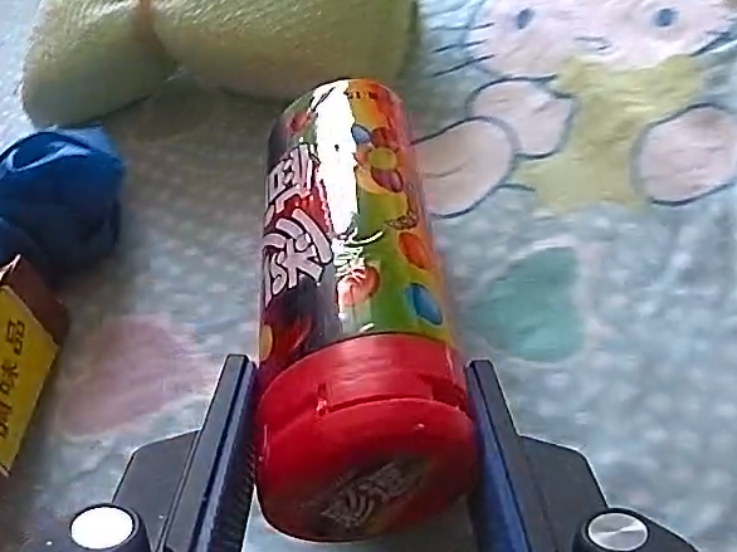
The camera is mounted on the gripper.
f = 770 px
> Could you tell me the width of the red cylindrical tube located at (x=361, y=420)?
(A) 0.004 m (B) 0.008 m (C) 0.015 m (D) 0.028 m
(D)
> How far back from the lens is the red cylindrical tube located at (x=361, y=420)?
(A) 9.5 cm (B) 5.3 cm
(A)
